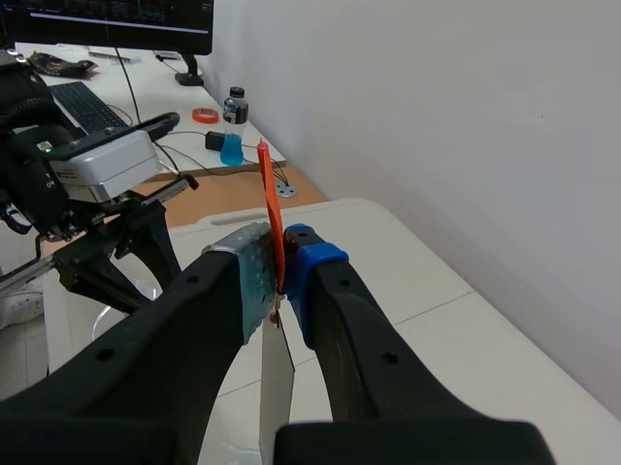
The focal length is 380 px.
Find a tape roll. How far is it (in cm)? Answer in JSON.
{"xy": [202, 115], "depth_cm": 131.6}
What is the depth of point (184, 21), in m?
1.264
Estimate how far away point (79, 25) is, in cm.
114.7
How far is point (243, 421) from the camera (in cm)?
36.3
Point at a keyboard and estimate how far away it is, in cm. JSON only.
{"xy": [82, 103], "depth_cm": 120.9}
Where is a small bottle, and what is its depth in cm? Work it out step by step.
Position in the image: (231, 136)
Opposite edges: (232, 165), (237, 87)
Apparent size = sqrt((237 - 232)**2 + (165 - 87)**2) = 78 px
True size ~ 22.5 cm
Distance = focal length * true size / apparent size = 380 * 22.5 / 78 = 109.6 cm
